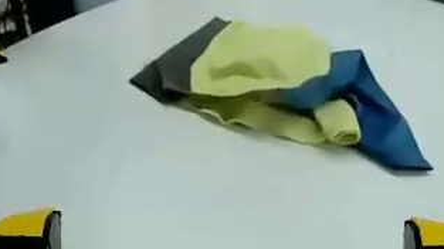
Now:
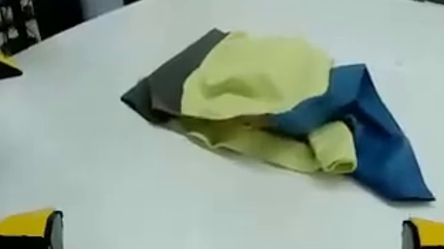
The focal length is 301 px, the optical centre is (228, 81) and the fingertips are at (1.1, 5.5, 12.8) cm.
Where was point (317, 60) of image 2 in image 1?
[318, 44]
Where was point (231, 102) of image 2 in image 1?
[239, 82]
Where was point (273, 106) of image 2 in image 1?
[280, 84]
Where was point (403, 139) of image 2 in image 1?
[399, 117]
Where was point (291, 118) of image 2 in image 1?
[297, 94]
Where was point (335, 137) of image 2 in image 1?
[338, 113]
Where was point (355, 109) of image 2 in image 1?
[354, 89]
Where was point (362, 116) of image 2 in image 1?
[361, 96]
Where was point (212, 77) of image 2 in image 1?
[217, 61]
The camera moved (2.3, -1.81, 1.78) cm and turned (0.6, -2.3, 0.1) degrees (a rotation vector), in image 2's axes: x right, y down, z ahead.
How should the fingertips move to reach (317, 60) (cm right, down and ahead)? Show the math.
Match in image 1: (318, 44)
Lens distortion: too large to triangulate
Estimated depth ≈ 36.2 cm
Right of the camera ≈ 11.0 cm
Down from the camera ≈ -2.7 cm
From the fingertips = (right, down, depth) − fingertips = (11.0, -2.7, 36.2) − (1.1, 5.5, 12.8) = (9.9, -8.2, 23.4) cm
Between the fingers? no
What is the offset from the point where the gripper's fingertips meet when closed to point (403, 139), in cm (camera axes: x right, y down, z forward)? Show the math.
Match in image 1: (399, 117)
Lens distortion: too large to triangulate
Estimated depth ≈ 27.7 cm
Right of the camera ≈ 18.6 cm
Down from the camera ≈ 6.1 cm
From the fingertips = (right, down, depth) − fingertips = (18.6, 6.1, 27.7) − (1.1, 5.5, 12.8) = (17.5, 0.6, 14.9) cm
Between the fingers? no
